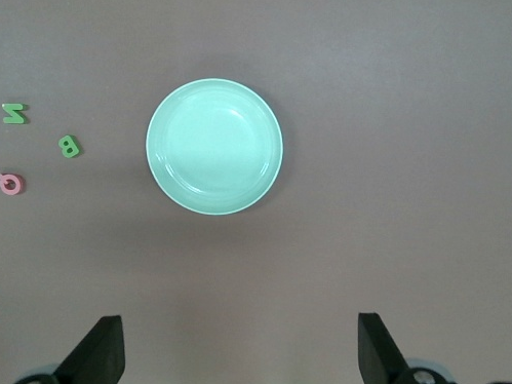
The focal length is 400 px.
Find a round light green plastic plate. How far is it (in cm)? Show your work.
Pixel: (215, 146)
Edge pixels: (165, 98), (263, 196)
Apparent size = sqrt((263 - 165)^2 + (196 - 98)^2) = 139 px
Actual size: about 19.9 cm
Depth = focal length * actual size / apparent size = 400 * 19.9 / 139 = 57.3 cm
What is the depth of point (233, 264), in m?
0.63
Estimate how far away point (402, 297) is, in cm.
63.5
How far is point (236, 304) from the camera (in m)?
0.64
